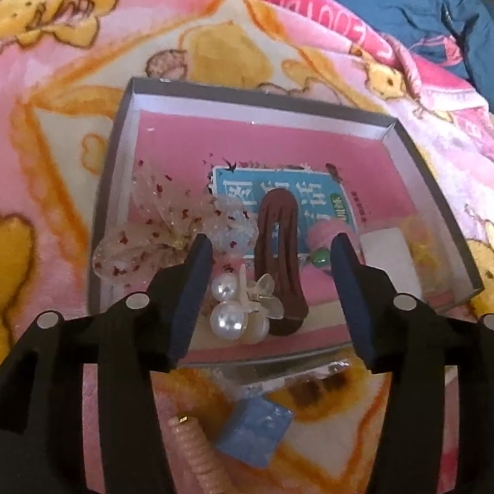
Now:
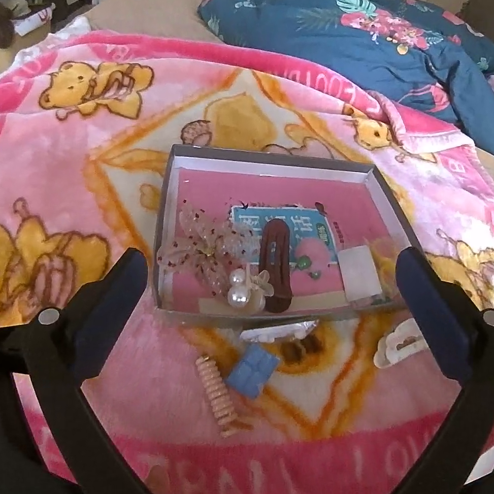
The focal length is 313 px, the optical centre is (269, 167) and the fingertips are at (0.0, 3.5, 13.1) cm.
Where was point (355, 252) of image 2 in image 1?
[382, 236]
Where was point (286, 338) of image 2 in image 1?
[300, 379]
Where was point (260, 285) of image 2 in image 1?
[261, 301]
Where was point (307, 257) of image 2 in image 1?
[328, 249]
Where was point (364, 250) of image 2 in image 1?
[395, 232]
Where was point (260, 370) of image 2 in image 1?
[267, 434]
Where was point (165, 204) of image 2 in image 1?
[114, 166]
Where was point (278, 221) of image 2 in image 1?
[281, 191]
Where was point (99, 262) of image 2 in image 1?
[21, 258]
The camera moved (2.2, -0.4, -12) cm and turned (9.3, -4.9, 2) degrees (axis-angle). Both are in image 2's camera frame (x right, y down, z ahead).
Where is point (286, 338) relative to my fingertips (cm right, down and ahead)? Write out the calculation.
Match in image 1: (300, 379)
Lens distortion: too large to triangulate
Estimated depth ≈ 25.3 cm
Right of the camera ≈ 1.5 cm
Down from the camera ≈ 15.5 cm
From the fingertips = (right, down, depth) - fingertips = (1.5, 15.5, 25.3) - (0.0, 3.5, 13.1) = (1.5, 12.0, 12.2) cm
Between the fingers? no
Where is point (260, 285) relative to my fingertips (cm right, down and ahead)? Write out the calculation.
Match in image 1: (261, 301)
Lens distortion: small
Without the rotation = (261, 301) rotated by (-9.3, 4.9, -2) degrees = (294, 366)
Shift in y = 366 - 285 = 81 px
Pixels from centre = 366 - 167 = 199 px
Depth = (focal length × move down - pixels from centre × move ahead) / shift = (313 × (-0.4) - 199 × (-12)) / 81 = (-125.2 - (-2388)) / 81 = 2262.8 / 81 = 27.9 cm
Right of the camera ≈ -0.9 cm
Down from the camera ≈ 11.1 cm
From the fingertips = (right, down, depth) - fingertips = (-0.9, 11.1, 27.9) - (0.0, 3.5, 13.1) = (-0.9, 7.6, 14.8) cm
Between the fingers? no
